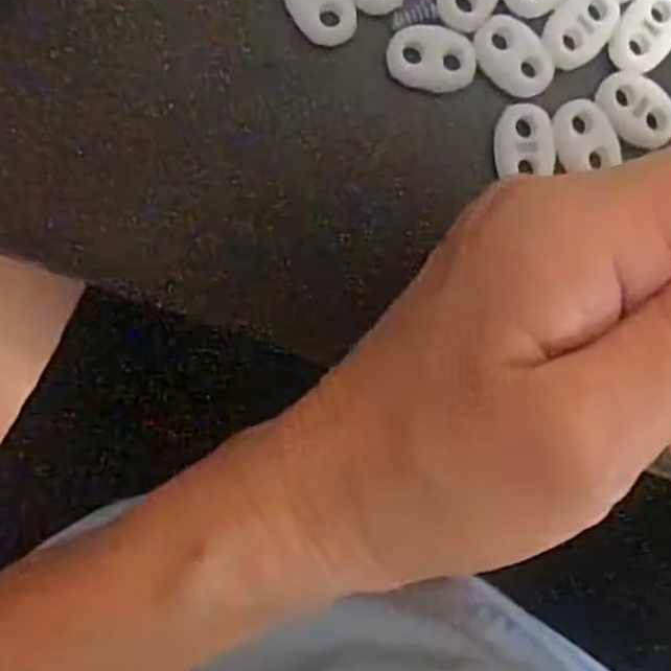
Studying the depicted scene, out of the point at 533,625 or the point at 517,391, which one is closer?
the point at 517,391

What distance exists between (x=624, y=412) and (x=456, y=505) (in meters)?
0.033

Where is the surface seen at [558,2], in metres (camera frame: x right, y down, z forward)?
(0.057, -0.085, 0.213)

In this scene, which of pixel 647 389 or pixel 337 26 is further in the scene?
pixel 337 26

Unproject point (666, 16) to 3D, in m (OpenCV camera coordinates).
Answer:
(0.086, -0.083, 0.215)

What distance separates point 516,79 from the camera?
21.3cm

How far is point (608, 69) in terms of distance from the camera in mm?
219

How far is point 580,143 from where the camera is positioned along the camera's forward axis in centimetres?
21.4

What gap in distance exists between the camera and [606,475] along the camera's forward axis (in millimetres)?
141

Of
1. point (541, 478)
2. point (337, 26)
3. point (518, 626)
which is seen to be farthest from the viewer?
point (518, 626)

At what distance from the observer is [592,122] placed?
0.702ft

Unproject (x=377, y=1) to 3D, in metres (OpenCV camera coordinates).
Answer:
(0.011, -0.083, 0.208)

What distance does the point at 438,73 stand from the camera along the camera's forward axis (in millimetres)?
212

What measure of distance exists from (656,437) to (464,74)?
0.364ft

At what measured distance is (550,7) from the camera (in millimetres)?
213

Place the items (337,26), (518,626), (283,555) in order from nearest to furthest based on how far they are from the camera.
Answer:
(283,555)
(337,26)
(518,626)

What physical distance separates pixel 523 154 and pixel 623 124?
2.8cm

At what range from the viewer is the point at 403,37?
21.1 centimetres

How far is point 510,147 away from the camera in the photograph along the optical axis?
0.211 m

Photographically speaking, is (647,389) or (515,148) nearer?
(647,389)

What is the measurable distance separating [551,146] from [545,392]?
0.314 feet

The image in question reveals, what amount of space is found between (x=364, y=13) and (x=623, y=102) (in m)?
0.071
